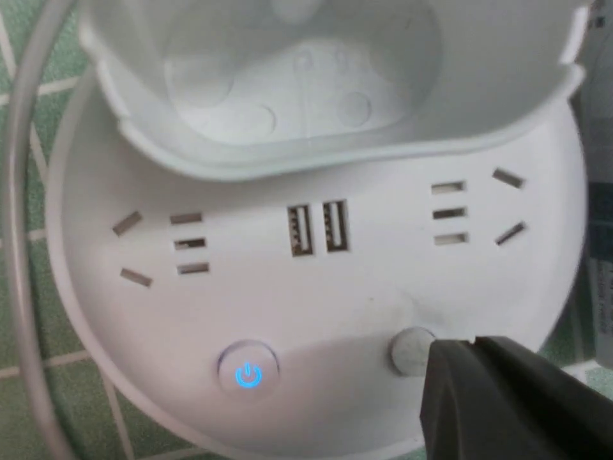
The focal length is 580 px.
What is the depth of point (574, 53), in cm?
8.4
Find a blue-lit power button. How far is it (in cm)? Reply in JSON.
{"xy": [247, 374], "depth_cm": 14.6}
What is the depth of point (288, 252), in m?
0.143
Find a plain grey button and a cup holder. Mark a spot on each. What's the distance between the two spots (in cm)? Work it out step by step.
Plain grey button: pixel (408, 349), depth ≈ 14.7 cm
Cup holder: pixel (289, 82), depth ≈ 13.8 cm
Gap across the image ≈ 7.3 cm
Depth gap = 14.7 − 13.8 = 0.9 cm
Straight-line distance = √(gap across the image² + depth gap²) = √(7.3² + 0.9²) = 7.4 cm
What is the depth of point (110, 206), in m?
0.141
